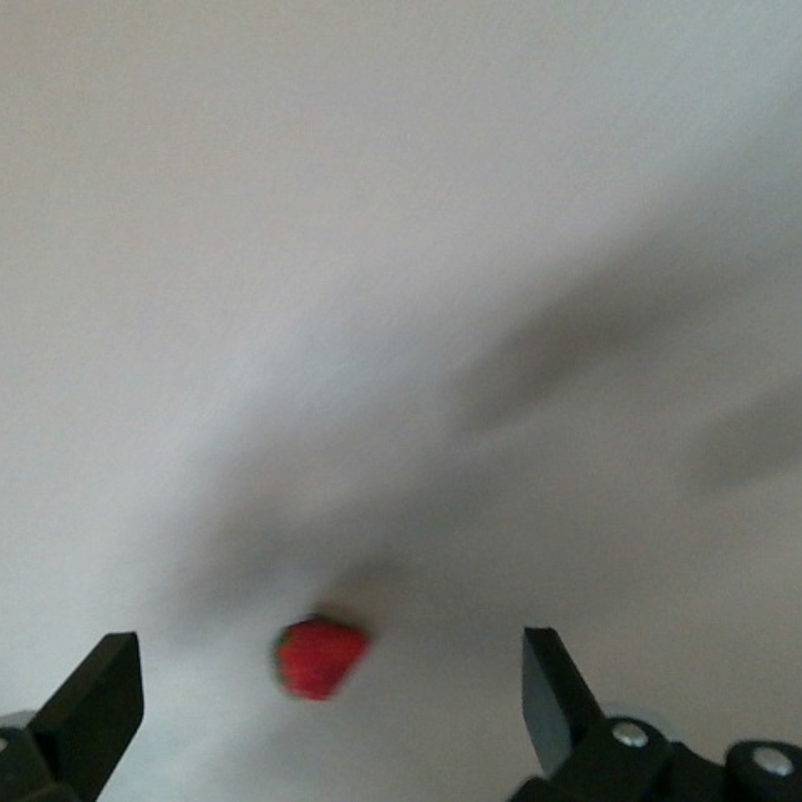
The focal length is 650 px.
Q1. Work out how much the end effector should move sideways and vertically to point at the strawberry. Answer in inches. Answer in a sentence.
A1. That's 0.4 inches to the left and 2.2 inches down.

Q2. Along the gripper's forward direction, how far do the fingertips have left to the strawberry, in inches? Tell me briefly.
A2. Approx. 3.8 inches.

